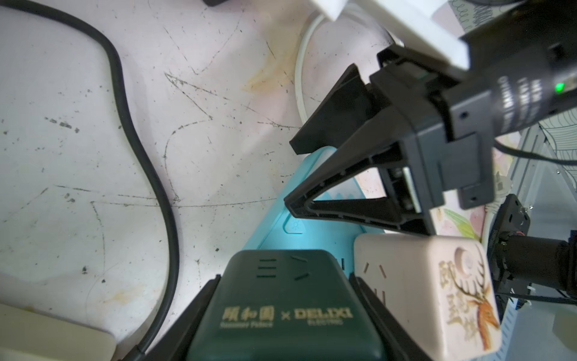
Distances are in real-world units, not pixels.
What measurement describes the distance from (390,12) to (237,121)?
0.14 meters

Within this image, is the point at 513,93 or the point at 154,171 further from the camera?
the point at 154,171

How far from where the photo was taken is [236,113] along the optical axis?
0.19 metres

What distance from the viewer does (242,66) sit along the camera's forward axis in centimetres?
19.8

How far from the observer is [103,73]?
0.15 metres

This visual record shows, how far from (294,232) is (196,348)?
9.1 centimetres

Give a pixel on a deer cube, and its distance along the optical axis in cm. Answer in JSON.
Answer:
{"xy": [436, 297], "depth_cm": 10.3}

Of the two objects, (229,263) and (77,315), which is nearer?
(229,263)

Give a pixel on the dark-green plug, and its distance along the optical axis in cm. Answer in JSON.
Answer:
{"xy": [281, 319], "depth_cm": 6.0}

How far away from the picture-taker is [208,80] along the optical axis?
7.25 inches

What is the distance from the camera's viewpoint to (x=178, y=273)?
0.16 metres

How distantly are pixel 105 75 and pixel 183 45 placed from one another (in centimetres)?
6.5

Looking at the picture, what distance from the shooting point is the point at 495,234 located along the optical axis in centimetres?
33.2

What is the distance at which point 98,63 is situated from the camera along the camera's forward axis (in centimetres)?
15.4

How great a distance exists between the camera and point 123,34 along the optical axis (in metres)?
0.16

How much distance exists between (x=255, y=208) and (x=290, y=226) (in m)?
0.06

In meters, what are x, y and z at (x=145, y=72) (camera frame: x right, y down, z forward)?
(-0.114, -0.079, 0.165)

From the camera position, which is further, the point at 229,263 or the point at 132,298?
the point at 132,298

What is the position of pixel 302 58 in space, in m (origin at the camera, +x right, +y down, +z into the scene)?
(0.019, -0.118, 0.219)
